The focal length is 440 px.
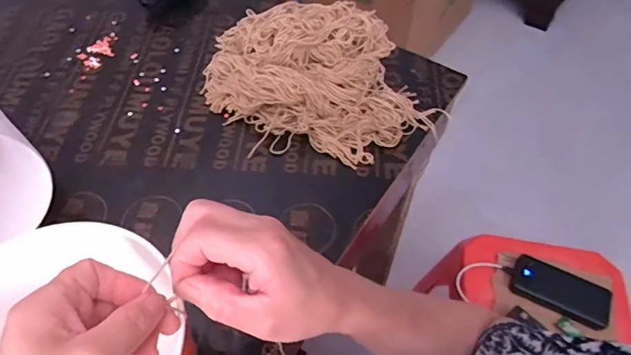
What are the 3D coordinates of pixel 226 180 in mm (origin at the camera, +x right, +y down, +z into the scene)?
(-101, 4, 500)

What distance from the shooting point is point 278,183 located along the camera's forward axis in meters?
0.498

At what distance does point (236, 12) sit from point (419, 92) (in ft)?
1.041

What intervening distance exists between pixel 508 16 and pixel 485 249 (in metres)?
1.572

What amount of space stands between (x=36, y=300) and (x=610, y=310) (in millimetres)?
828

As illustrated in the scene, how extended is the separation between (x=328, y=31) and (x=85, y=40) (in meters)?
0.372

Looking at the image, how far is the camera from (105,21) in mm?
677

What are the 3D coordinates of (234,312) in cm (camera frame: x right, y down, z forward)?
(-4.8, 7.9, 25.8)

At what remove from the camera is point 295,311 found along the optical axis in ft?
0.857

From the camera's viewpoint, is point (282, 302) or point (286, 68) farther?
point (286, 68)

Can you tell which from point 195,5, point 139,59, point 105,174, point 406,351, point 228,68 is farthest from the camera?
point 195,5

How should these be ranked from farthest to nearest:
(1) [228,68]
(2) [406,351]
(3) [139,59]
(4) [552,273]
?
(4) [552,273] > (3) [139,59] > (1) [228,68] > (2) [406,351]

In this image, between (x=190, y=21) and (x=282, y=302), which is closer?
(x=282, y=302)

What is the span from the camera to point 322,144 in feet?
1.720

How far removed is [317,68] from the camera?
0.542 metres

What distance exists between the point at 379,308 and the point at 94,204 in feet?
1.103

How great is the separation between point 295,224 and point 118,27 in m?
0.442

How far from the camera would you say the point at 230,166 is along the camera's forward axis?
51.3 centimetres

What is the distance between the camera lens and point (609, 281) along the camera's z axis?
765 millimetres

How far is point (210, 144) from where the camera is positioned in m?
0.536

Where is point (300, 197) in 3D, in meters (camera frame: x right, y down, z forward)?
(-0.016, 0.022, 0.486)

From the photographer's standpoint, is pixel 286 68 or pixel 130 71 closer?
pixel 286 68

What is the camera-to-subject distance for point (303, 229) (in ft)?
1.524
